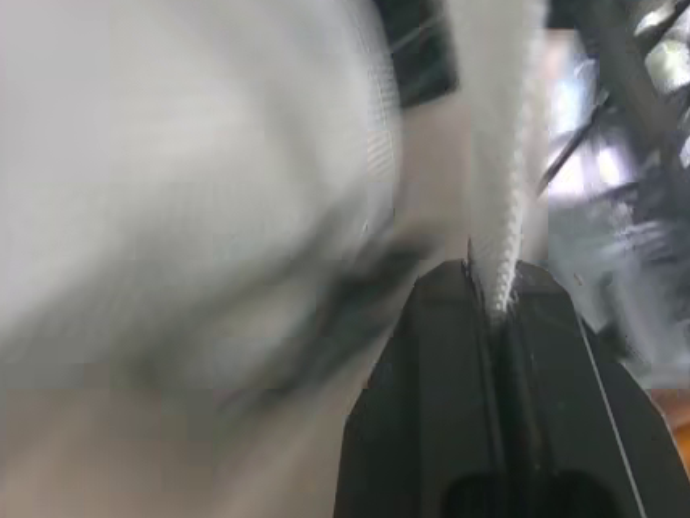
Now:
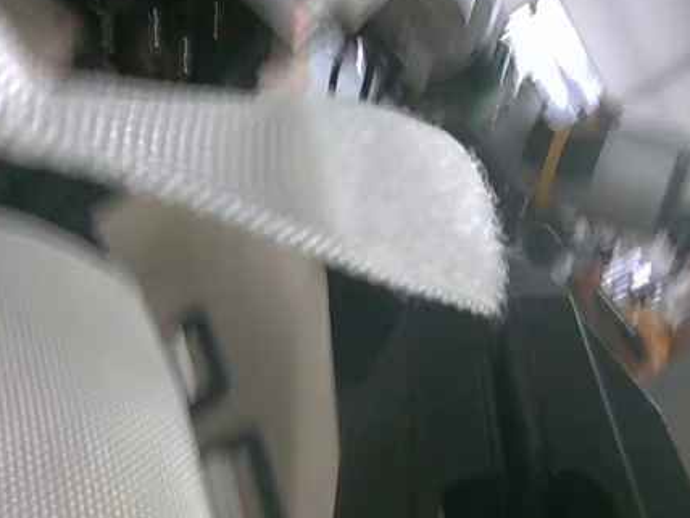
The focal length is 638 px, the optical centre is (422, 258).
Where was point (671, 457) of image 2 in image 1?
on the gripper
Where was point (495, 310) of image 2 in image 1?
moved
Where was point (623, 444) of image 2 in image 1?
on the gripper
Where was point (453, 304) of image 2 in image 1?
moved
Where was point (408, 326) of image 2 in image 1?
on the gripper
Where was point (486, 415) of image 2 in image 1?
on the gripper
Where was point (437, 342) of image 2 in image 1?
on the gripper
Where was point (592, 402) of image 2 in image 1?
on the gripper
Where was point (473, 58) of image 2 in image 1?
out of view
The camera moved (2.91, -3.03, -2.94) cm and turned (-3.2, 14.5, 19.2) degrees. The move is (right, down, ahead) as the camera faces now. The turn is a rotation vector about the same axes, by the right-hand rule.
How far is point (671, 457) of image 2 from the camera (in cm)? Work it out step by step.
Same point in image 1: it moves with the camera, so can't triangulate
Depth by eye ≈ 6.1 cm
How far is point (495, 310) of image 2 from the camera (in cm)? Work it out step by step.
Same point in image 1: it moved, so can't triangulate
Depth by eye ≈ 7.1 cm
